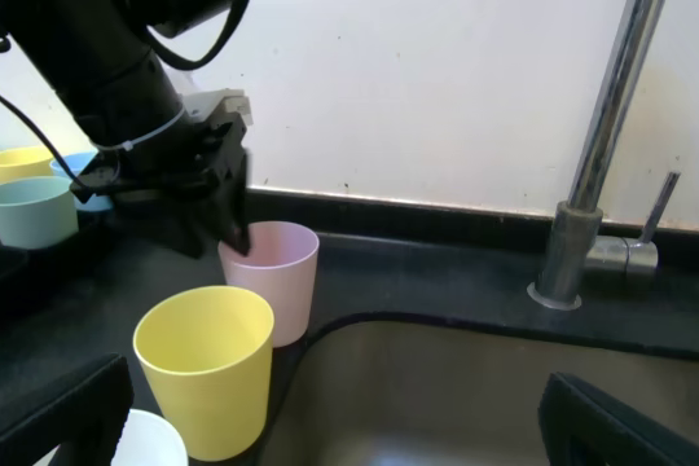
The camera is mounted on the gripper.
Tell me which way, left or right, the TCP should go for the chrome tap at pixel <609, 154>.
From what I can see, right.
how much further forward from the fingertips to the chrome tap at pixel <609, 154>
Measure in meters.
Around 0.273m to go.
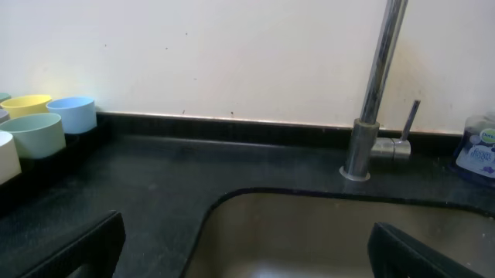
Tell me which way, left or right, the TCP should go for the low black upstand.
From what I can see, left.
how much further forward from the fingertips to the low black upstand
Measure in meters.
Around 0.392m to go.
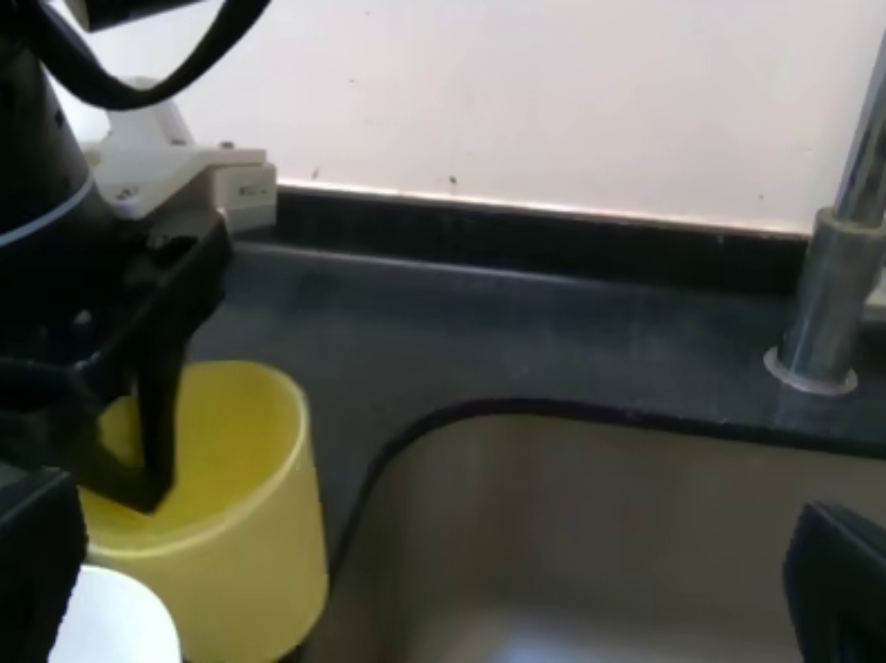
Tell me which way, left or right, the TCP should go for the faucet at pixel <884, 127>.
From what I can see, right.
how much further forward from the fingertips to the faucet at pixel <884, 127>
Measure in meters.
Around 0.273m to go.
